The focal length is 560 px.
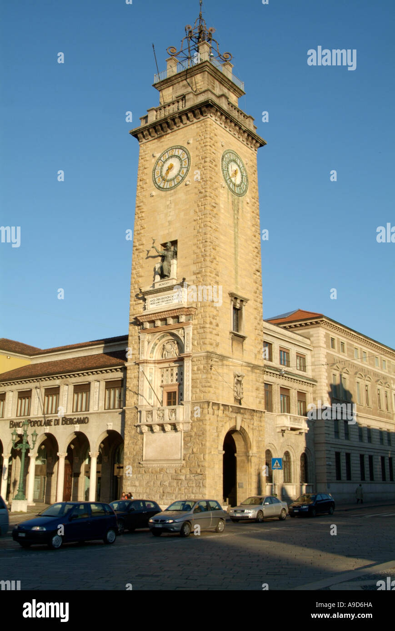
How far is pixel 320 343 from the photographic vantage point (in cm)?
5050

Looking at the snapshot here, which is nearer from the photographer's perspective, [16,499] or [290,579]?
[290,579]

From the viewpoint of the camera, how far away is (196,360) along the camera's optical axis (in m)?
32.4

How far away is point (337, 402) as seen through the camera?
51.6 metres

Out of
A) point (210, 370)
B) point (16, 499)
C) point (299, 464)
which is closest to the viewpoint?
point (210, 370)

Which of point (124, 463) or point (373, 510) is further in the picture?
point (373, 510)

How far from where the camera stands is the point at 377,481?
57438 millimetres

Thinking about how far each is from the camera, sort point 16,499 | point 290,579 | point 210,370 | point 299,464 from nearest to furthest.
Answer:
point 290,579 → point 210,370 → point 16,499 → point 299,464

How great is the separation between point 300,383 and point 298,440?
472cm

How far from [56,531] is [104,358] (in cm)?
2460

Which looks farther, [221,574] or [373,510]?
[373,510]

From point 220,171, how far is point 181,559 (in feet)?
87.2

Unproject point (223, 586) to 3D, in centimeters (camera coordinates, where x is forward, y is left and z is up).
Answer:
(1095, -50, -527)

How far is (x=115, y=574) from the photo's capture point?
41.7 feet

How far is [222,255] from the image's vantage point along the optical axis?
35.2 meters

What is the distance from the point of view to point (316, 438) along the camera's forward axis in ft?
159

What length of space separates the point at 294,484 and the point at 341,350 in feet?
52.0

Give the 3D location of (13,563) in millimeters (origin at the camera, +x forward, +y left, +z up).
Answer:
(14719, 4790, -6480)

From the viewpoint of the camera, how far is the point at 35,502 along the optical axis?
4428cm

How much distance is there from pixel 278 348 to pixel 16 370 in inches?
921

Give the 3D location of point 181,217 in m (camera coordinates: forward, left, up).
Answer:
(36.19, 1.05, 6.31)

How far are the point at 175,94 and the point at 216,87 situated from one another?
298 centimetres

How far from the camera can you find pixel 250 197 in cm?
3975
